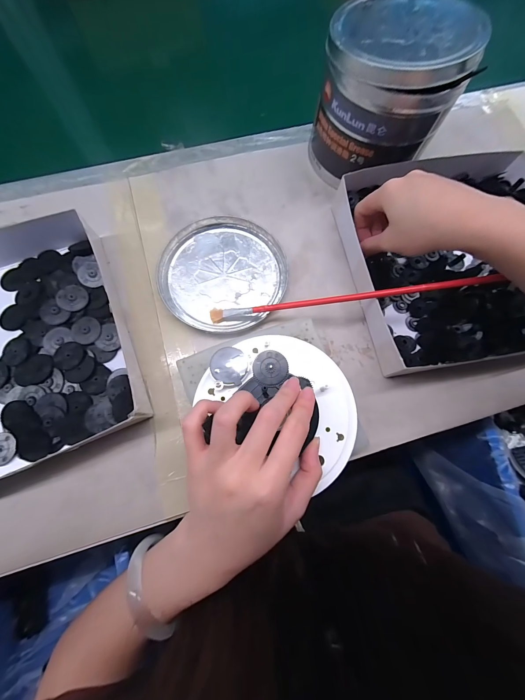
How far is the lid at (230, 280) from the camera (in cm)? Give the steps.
Endpoints: (157, 275), (287, 275)
True size ≈ 13.6 cm
Apparent size = 287 − 157 = 130 px
Focal length ≈ 270 px
Depth = focal length × true size ÷ apparent size = 270 × 13.6 ÷ 130 = 28.2 cm
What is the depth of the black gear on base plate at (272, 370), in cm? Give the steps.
Endpoints: (270, 350), (270, 386)
True size ≈ 2.8 cm
Apparent size = 386 − 350 = 36 px
Depth = focal length × true size ÷ apparent size = 270 × 2.8 ÷ 36 = 21.0 cm
